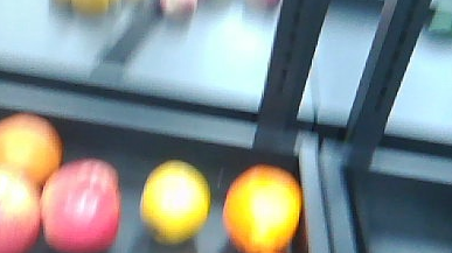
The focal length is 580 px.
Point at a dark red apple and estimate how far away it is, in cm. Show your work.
Position in the image: (81, 199)
Opposite edges: (41, 206), (119, 206)
Size in pixels = 119 − 41 = 78 px
Physical size ≈ 8.4 cm
Depth = focal length × physical size ÷ size in pixels = 580 × 8.4 ÷ 78 = 62.5 cm
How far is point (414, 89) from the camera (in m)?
1.176
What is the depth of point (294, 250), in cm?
69.5
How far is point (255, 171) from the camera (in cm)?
82.1
